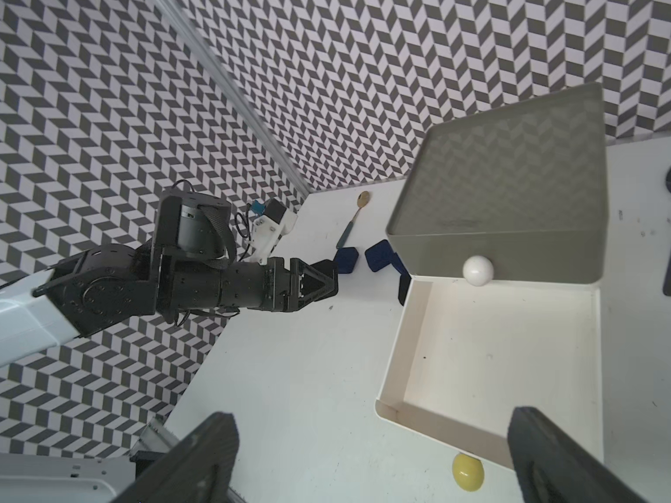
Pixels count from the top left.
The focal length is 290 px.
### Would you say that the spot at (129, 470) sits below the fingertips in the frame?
Yes

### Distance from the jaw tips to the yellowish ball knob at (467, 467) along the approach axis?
Roughly 9.4 cm

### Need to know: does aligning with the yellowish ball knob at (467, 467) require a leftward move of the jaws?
No

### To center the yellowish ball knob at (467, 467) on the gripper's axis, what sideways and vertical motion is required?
9.5 cm right and 19.0 cm down

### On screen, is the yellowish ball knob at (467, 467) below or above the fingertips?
Below

